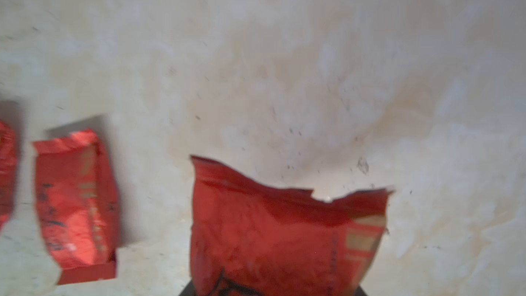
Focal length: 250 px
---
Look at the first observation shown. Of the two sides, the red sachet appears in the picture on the left.
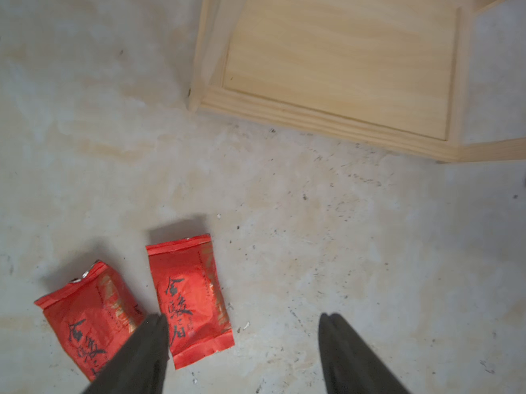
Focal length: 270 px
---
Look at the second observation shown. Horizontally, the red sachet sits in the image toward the left.
